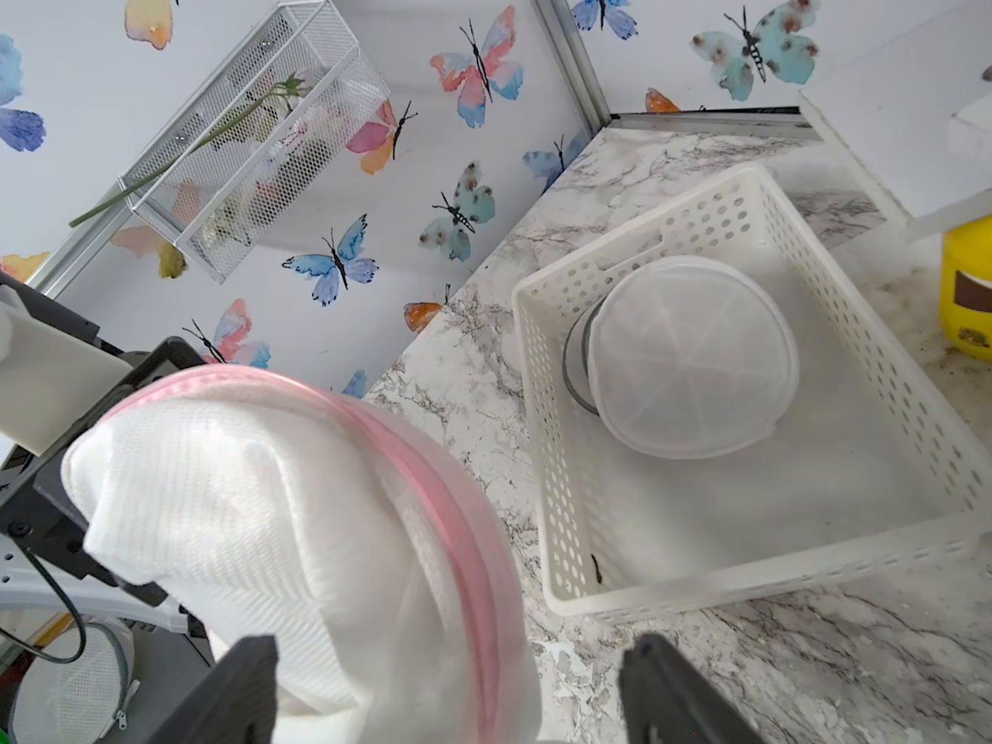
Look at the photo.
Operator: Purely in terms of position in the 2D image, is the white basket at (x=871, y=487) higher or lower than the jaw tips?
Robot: In the 2D image, the white basket at (x=871, y=487) appears higher than the jaw tips.
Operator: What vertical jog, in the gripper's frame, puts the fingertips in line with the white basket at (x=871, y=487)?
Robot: The gripper should go 4.8 inches down.
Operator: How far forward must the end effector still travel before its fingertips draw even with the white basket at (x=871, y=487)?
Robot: Roughly 8.4 inches ahead of the tips.
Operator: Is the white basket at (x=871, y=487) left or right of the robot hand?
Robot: Right, judging by the image.
